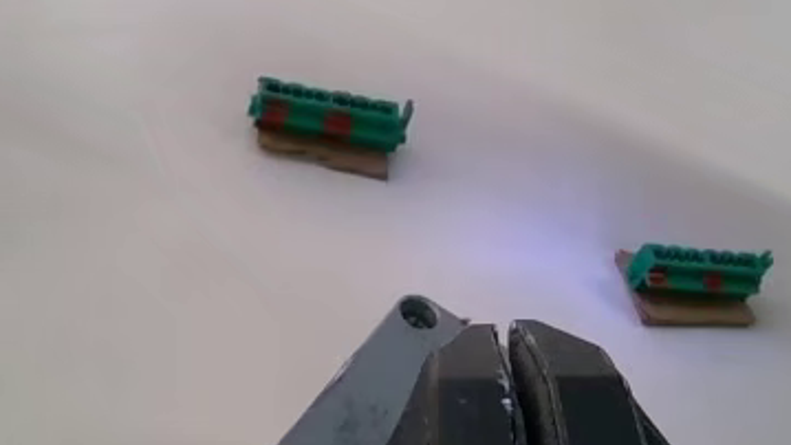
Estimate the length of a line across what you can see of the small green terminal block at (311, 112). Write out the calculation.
True size ≈ 4.8 cm
Opposite edges: (250, 101), (406, 129)
Size in pixels = √((406 − 250)² + (129 − 101)²) = 158 px
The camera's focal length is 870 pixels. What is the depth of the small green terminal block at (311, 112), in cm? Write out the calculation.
Distance = focal length × true size ÷ size in pixels = 870 × 4.8 ÷ 158 = 26.4 cm
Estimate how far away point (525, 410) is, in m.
0.076
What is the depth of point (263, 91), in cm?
26.0
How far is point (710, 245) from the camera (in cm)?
31.1
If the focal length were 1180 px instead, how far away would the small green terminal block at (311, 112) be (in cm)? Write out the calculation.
Distance = focal length × true size ÷ size in pixels = 1180 × 4.8 ÷ 158 = 35.8 cm
